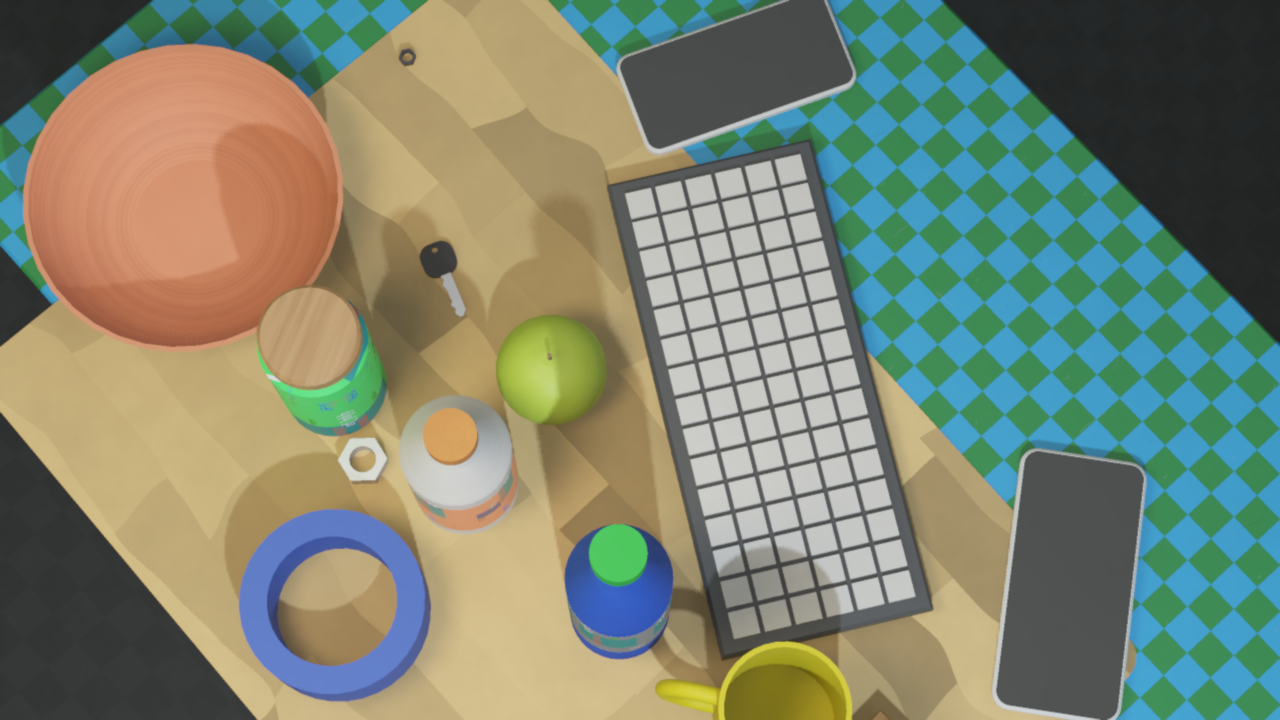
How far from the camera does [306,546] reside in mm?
1548

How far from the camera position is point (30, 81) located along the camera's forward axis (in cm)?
249.3

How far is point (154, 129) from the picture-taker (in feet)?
5.338

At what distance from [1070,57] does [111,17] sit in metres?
0.917

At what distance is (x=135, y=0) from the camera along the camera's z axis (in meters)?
2.511

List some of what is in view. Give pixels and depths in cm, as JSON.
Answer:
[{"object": "phone", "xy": [735, 73], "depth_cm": 164.2}, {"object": "bottle", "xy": [460, 464], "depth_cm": 146.0}]

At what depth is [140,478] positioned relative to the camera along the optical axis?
1.593 m

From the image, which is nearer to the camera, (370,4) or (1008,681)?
(1008,681)

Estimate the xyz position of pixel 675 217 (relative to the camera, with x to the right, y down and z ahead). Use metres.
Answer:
(0.022, -0.088, 1.613)

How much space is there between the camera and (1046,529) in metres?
1.580

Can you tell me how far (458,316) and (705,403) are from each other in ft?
0.533

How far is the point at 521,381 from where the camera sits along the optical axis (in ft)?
5.085

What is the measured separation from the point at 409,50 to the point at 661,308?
231mm

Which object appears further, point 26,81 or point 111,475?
point 26,81

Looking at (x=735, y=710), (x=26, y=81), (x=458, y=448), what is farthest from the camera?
(x=26, y=81)

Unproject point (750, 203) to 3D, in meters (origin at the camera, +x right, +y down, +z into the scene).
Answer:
(0.068, -0.097, 1.618)

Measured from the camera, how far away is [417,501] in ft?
5.099

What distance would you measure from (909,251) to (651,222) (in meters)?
0.162
